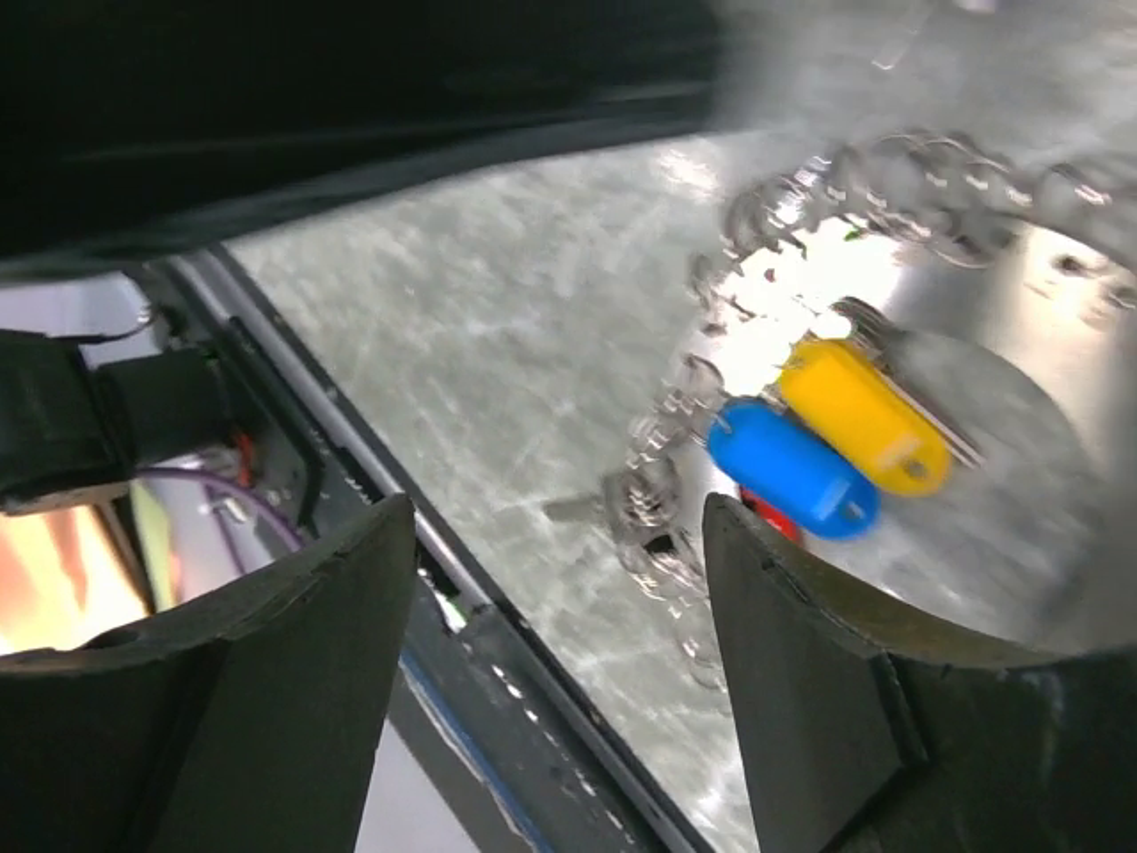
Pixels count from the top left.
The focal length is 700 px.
[request] Does the width of the yellow-headed key exceed 1.3 inches?
[reply] no
[request] Would the robot find the blue tag narrow enough for its fingers, which open to 2 inches?
[reply] yes
